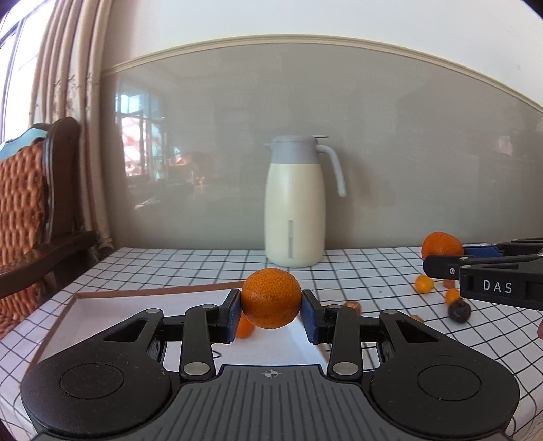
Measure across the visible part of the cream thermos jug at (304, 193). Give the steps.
Actual span ≈ 26.8 cm
Edge pixels: (302, 267), (307, 136)
Apparent span = √((307 − 302)² + (267 − 136)²) = 131 px
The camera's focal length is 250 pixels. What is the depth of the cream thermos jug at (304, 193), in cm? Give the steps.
Distance from the camera = focal length × actual span ÷ apparent span = 250 × 26.8 ÷ 131 = 51.1 cm
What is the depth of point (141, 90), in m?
0.563
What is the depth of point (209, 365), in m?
0.063
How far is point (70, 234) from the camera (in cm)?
53.2
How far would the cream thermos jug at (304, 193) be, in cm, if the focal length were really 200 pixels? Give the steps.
Distance from the camera = focal length × actual span ÷ apparent span = 200 × 26.8 ÷ 131 = 40.9 cm
